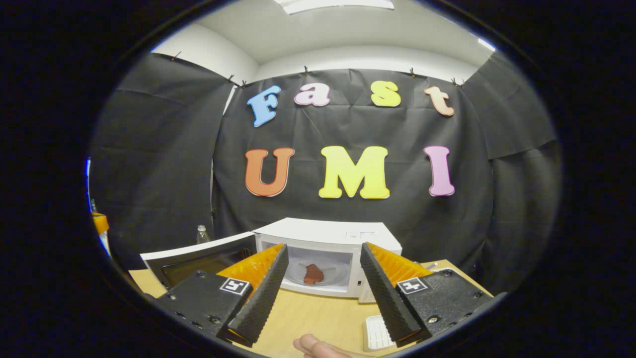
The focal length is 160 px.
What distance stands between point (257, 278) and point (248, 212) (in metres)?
0.855

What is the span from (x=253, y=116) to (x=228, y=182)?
521 millimetres

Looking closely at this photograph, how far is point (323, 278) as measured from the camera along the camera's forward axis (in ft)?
1.498

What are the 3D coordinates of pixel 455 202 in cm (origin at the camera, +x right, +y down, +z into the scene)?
(76.7, 12.5, 65.2)

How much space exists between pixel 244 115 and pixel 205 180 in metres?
0.564

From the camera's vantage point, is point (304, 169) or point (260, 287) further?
point (304, 169)

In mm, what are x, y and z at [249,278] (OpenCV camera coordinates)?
(-46, 71, 79)

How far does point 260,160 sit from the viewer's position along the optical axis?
2.862 ft

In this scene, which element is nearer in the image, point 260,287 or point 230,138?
point 260,287

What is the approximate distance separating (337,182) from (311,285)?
0.577 meters

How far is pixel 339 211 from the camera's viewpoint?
81.0cm

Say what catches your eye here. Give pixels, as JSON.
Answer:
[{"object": "dark-windowed panel", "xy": [198, 261]}]

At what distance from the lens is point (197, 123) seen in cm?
81.5

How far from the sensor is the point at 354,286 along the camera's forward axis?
1.202 ft

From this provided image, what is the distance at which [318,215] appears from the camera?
82.4 centimetres

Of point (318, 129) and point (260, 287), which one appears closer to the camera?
point (260, 287)

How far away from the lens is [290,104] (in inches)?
35.97

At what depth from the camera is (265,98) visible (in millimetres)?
935
